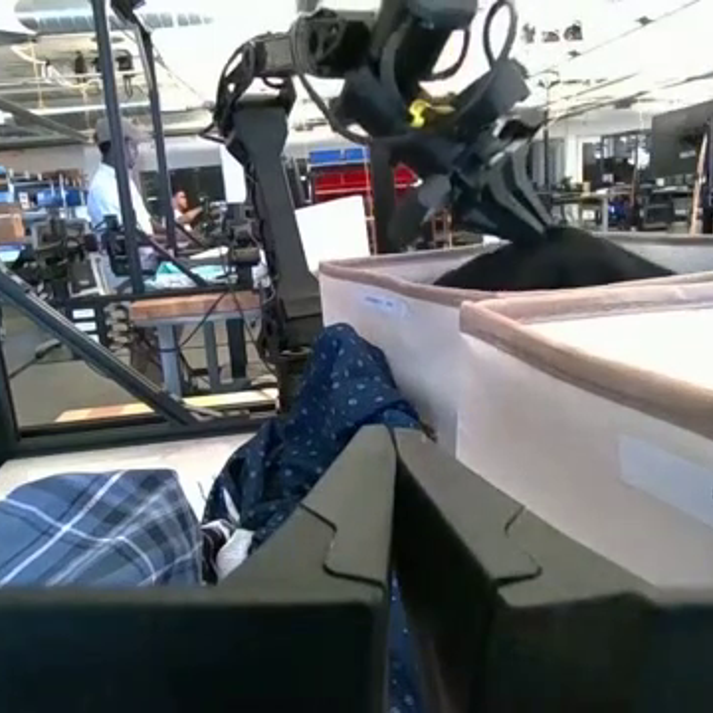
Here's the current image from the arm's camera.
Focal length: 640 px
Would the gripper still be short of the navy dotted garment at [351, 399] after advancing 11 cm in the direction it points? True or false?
True
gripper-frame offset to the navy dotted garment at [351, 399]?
Right: 0.6 cm, down: 10.4 cm, forward: 26.0 cm
